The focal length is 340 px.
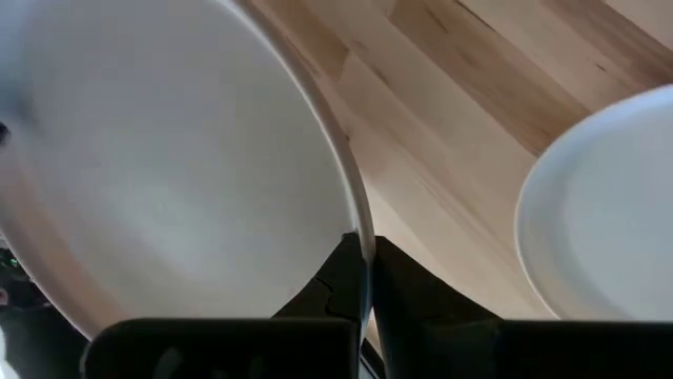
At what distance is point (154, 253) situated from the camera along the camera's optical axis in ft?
0.54

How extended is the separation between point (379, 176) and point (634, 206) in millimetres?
201

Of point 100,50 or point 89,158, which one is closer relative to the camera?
point 100,50

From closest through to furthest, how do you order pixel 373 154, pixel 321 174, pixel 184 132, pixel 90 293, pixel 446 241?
pixel 321 174 < pixel 184 132 < pixel 90 293 < pixel 446 241 < pixel 373 154

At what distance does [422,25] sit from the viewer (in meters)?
0.27

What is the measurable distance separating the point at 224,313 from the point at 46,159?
10.7 centimetres

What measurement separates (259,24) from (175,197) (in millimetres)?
92

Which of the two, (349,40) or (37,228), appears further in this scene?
(349,40)

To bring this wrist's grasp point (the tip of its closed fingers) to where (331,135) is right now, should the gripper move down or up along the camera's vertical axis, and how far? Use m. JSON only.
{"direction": "up", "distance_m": 0.034}

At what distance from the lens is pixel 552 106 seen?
223 mm

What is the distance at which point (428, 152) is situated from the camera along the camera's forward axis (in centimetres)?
29.9

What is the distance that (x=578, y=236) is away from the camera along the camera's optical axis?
237 millimetres

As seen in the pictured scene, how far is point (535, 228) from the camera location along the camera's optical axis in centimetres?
24.5

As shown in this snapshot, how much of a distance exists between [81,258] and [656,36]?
323 mm

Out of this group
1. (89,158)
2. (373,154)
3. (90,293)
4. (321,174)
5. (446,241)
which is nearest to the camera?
(321,174)

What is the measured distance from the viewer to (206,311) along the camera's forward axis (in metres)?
0.16

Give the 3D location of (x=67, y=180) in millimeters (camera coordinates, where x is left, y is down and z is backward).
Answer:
(127, -5, -158)

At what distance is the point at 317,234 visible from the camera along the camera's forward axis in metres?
0.12

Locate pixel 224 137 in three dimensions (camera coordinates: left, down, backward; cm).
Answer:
(4.1, -2.0, -12.2)

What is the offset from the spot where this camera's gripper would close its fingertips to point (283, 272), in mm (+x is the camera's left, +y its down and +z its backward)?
(32, 12, -24)

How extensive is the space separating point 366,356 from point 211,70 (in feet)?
1.41

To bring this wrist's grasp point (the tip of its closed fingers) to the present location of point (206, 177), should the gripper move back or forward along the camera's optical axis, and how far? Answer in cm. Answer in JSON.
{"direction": "forward", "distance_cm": 2.6}

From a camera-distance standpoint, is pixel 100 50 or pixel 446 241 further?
pixel 446 241

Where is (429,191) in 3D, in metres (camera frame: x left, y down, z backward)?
(-0.083, -0.001, -0.312)

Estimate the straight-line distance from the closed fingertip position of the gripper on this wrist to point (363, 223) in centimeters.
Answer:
1.8

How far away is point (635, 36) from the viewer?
0.19 metres

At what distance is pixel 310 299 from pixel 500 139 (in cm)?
23.4
